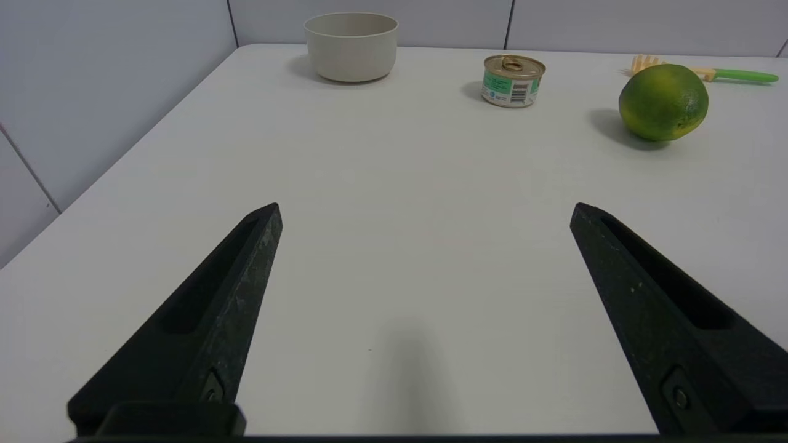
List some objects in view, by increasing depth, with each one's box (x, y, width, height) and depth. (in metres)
- green lime: [619, 64, 90, 77]; 0.340 m
- small tin can: [481, 54, 65, 54]; 0.413 m
- white bowl: [304, 12, 94, 70]; 0.439 m
- green handled brush: [631, 55, 148, 27]; 0.515 m

